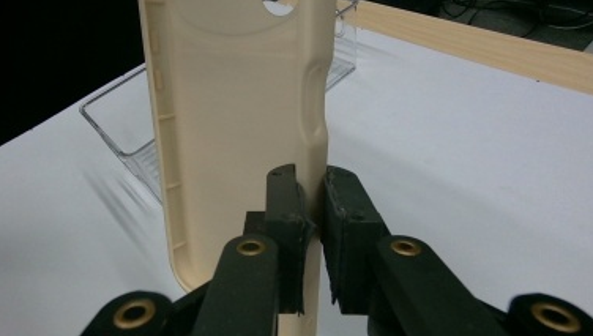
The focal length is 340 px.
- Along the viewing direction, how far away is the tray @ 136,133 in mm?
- Around 357 mm.
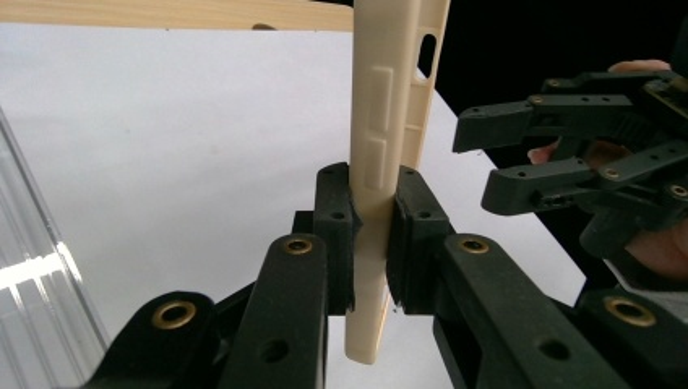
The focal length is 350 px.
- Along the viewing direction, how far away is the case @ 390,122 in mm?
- Around 84 mm.
